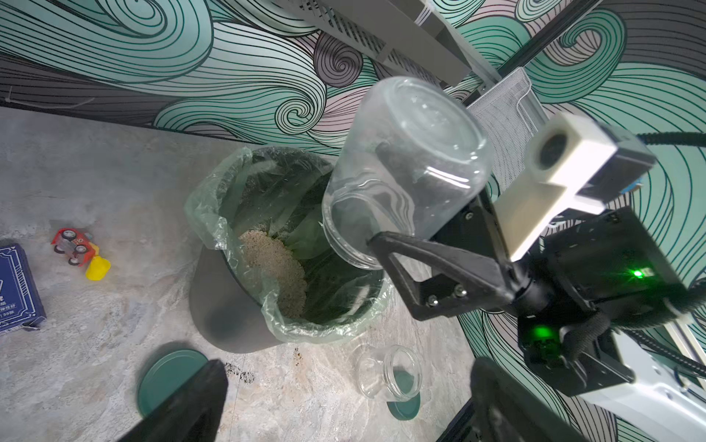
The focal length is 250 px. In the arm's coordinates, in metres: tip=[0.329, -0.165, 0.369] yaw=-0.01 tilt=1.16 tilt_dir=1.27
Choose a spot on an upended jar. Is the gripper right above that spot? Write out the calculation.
Upended jar: pixel (405, 168)
Where the gripper would land: (204, 395)
Offset right in the picture ≈ 0.013 m
Offset up in the picture ≈ 0.079 m
Picture right, in the arm's axes = (cos(yaw), sin(yaw)) = (cos(-0.01), sin(-0.01)) = (1.000, -0.010)
Picture up, in the arm's axes = (-sin(yaw), cos(yaw)) = (0.010, 1.000)
Move = offset right * picture right + offset up * picture up = 0.013 * (1.000, -0.010) + 0.079 * (0.010, 1.000) = (0.014, 0.079) m
Goal = tip + move = (0.329, -0.165) + (0.014, 0.079) = (0.343, -0.086) m
Length of the move = sqrt(0.014^2 + 0.079^2) = 0.080 m
Lined up (within 0.02 m)? 0.080 >= 0.02, so no
